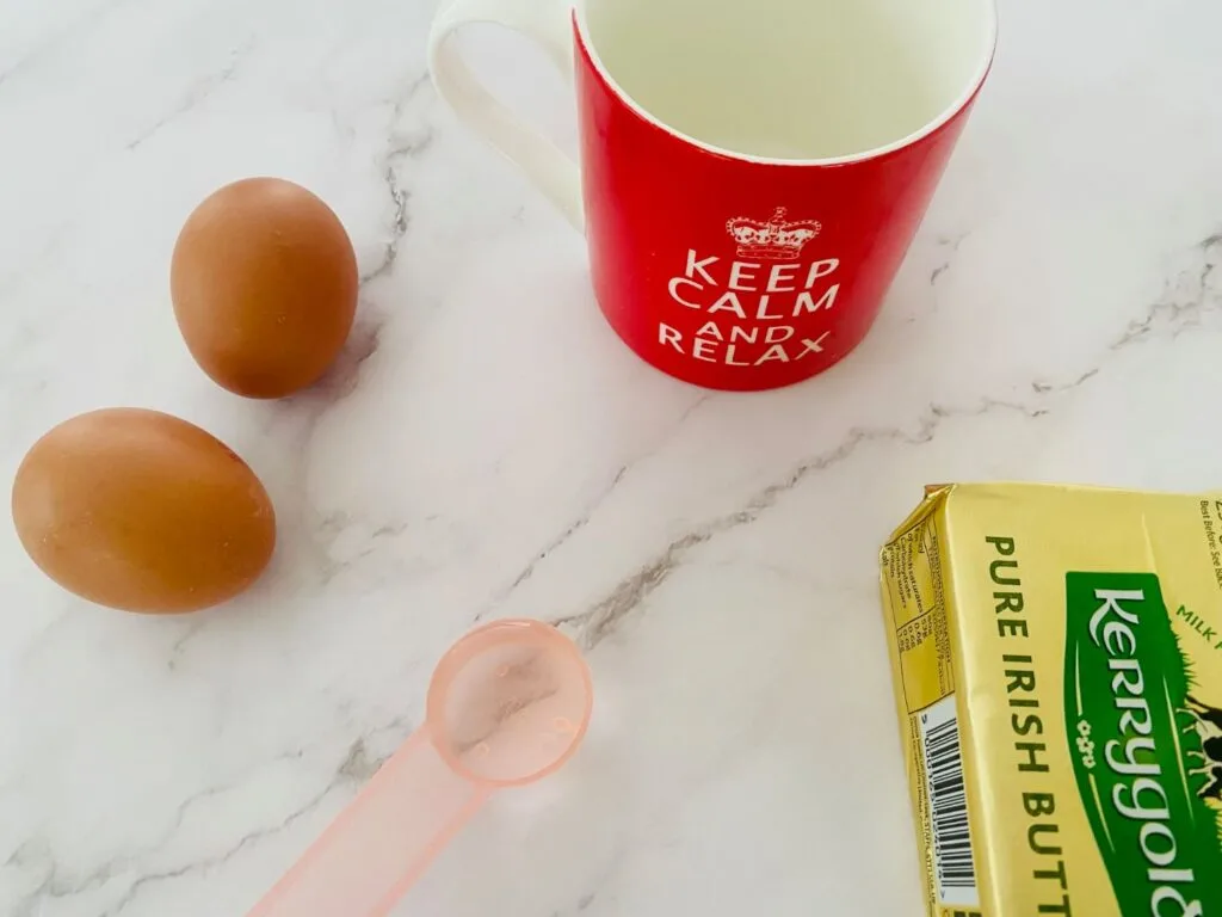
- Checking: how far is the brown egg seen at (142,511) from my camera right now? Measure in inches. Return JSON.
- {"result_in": 14.5}
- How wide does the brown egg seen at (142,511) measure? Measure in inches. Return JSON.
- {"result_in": 1.7}
